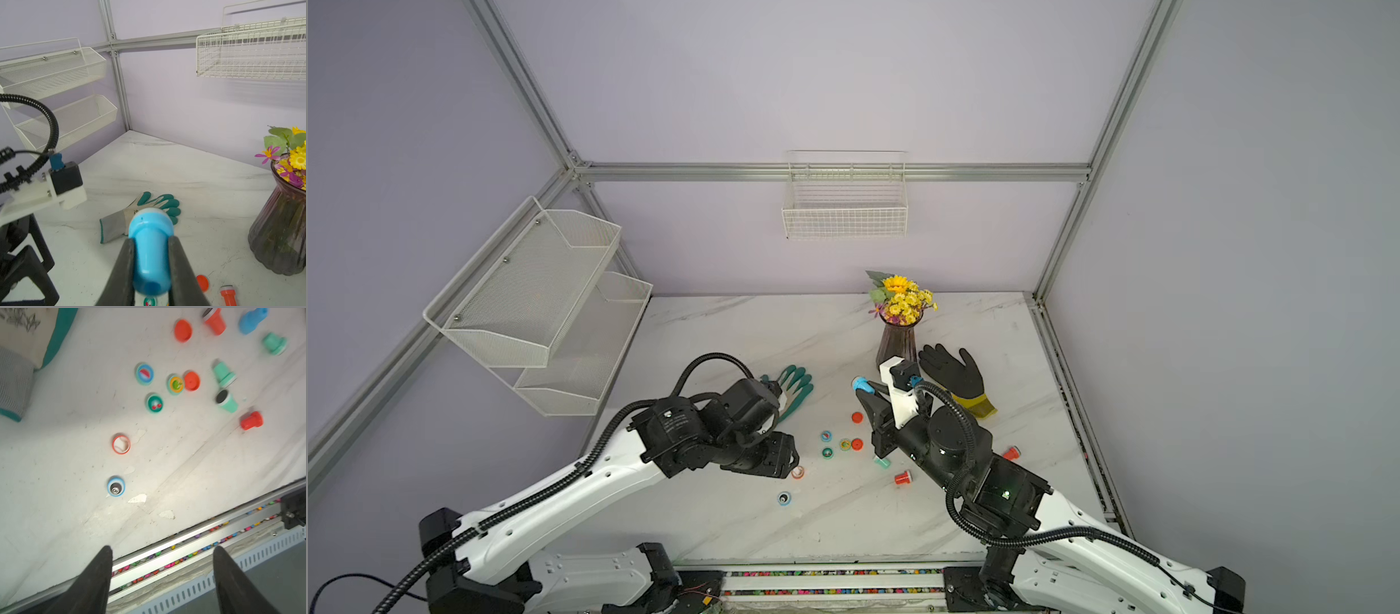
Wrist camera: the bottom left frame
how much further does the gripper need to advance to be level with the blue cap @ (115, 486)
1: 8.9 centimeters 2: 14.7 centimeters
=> 2
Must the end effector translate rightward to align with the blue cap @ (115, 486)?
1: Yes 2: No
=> 2
